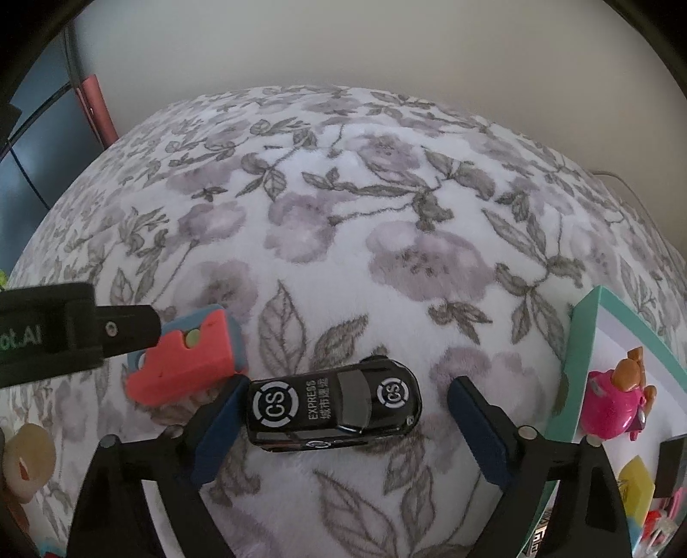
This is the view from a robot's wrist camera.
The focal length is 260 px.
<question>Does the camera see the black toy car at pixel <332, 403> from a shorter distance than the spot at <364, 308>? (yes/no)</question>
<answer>Yes.</answer>
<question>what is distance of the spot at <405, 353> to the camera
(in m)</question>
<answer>0.124 m.</answer>
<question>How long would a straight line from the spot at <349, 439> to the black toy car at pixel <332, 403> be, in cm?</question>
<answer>1.5 cm.</answer>
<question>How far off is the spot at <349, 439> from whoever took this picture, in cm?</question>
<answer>8.6 cm.</answer>
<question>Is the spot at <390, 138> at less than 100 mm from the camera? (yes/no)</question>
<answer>No.</answer>
